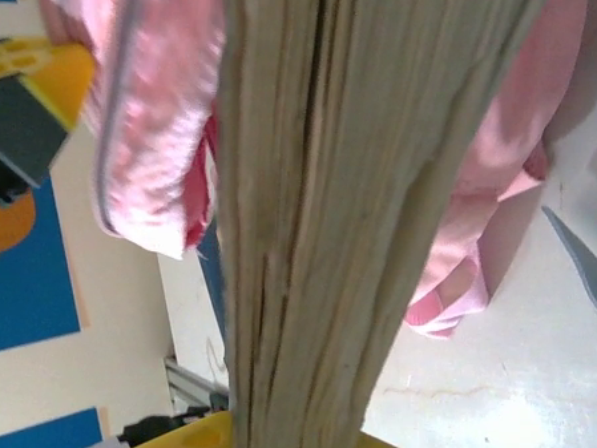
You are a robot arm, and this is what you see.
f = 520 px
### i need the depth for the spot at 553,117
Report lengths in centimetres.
24.6 cm

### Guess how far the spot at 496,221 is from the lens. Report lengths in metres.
0.278 m

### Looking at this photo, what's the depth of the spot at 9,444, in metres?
0.733 m

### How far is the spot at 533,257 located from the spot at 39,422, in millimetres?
768 mm

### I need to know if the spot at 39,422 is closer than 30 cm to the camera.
No

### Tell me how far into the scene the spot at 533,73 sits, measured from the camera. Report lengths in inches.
8.9 in

